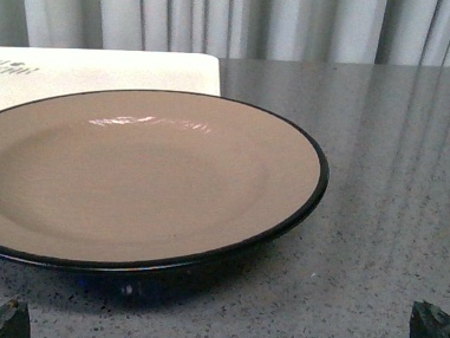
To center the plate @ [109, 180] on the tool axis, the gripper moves 4.9 cm left and 6.7 cm down.
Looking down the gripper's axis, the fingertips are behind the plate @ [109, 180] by 20.0 cm.
